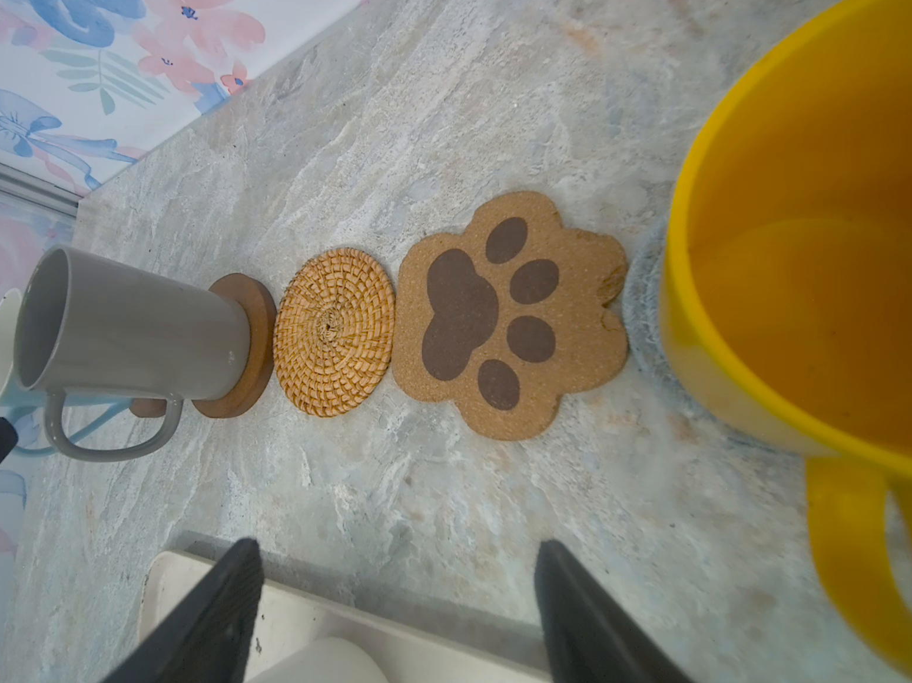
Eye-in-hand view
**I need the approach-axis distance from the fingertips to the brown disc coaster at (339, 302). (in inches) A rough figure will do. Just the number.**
7

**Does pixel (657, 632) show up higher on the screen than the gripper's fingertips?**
No

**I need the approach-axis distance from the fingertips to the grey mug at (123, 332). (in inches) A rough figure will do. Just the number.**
6

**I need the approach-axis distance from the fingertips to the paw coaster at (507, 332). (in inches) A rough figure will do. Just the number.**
4

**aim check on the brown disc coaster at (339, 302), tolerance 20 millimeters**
No

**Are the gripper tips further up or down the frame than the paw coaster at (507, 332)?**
Down

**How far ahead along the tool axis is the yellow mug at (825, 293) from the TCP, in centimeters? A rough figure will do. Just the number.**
6

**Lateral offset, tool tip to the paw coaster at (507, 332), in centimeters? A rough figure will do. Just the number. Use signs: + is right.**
6

